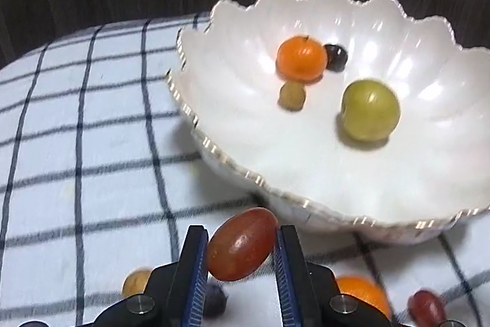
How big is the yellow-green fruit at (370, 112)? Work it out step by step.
True size: about 4.6 cm
Opposite edges: (370, 79), (370, 141)
Apparent size = 141 - 79 = 62 px
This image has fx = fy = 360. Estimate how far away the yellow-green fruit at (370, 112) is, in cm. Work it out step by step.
Distance = focal length * true size / apparent size = 360 * 4.6 / 62 = 26.7 cm
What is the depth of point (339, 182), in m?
0.248
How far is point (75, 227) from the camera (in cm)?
22.1
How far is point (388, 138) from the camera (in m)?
0.280
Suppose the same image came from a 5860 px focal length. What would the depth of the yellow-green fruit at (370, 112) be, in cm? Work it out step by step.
Distance = focal length * true size / apparent size = 5860 * 4.6 / 62 = 434.8 cm
